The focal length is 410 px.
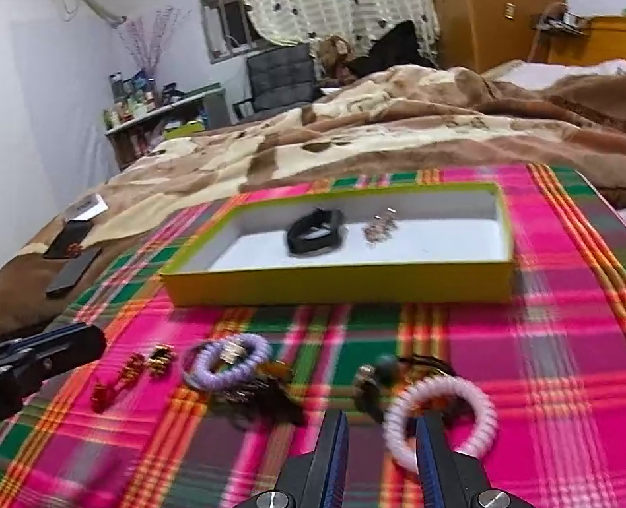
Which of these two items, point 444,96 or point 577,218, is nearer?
point 577,218

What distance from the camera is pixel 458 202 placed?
14.53 inches

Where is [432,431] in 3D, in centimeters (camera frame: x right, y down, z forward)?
(3.1, 4.7, 9.7)

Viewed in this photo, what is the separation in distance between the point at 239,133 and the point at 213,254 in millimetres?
1250

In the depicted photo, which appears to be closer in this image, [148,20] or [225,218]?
[225,218]

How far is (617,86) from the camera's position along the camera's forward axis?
2.313ft

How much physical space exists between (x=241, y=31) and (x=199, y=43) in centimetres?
30.2

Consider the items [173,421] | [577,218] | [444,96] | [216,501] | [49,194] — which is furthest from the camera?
[49,194]

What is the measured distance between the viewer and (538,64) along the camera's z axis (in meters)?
1.50

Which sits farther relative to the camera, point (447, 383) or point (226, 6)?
point (226, 6)

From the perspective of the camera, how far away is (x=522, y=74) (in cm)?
147.3

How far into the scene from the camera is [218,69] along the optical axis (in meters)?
2.65

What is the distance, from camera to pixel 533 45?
5.484 ft

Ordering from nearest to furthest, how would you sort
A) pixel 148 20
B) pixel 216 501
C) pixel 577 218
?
1. pixel 216 501
2. pixel 577 218
3. pixel 148 20

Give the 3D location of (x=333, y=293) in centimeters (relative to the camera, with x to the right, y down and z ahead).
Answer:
(1.4, 2.8, 28.7)

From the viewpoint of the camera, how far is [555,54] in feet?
5.47

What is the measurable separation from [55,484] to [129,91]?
9.653 feet

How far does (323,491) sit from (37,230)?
2150 mm

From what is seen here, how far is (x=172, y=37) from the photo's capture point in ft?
8.29

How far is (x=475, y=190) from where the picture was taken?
36.1cm

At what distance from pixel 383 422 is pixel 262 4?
2873mm

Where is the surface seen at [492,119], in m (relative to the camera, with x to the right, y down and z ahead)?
(0.454, -0.373, 0.963)

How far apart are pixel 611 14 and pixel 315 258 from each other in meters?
1.88
